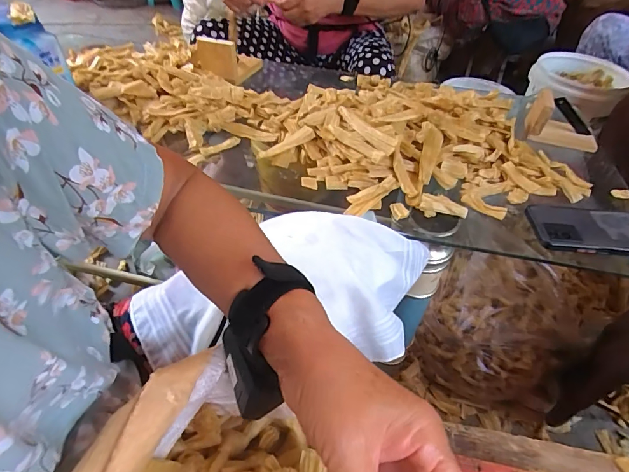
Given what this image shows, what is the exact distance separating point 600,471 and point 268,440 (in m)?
0.291

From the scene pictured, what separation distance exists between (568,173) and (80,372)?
2.121ft

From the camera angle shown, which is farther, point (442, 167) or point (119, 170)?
point (442, 167)

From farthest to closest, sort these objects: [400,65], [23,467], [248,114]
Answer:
[400,65] > [248,114] > [23,467]

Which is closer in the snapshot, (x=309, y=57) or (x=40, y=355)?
(x=40, y=355)

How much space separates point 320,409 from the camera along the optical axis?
189 millimetres

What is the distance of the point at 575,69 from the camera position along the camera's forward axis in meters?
1.192

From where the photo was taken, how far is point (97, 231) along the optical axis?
274 mm

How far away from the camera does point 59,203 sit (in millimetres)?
241

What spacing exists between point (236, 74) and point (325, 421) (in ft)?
2.267

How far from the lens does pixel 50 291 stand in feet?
0.886

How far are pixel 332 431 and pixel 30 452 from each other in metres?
0.199

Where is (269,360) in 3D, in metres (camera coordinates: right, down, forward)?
(-0.029, 0.081, 0.245)

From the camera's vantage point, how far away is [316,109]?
601 millimetres

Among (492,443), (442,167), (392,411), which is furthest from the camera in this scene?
(442,167)

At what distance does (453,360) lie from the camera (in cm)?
70.6

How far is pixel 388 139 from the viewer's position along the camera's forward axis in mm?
540

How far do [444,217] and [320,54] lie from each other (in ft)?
2.309

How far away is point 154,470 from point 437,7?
191.8 cm

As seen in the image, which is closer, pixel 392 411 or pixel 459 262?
pixel 392 411

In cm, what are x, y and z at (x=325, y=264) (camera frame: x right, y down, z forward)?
(1.3, 3.2, 40.9)

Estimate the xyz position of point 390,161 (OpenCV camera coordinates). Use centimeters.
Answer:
(11.1, -10.8, 54.1)

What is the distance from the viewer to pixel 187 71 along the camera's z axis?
2.319ft
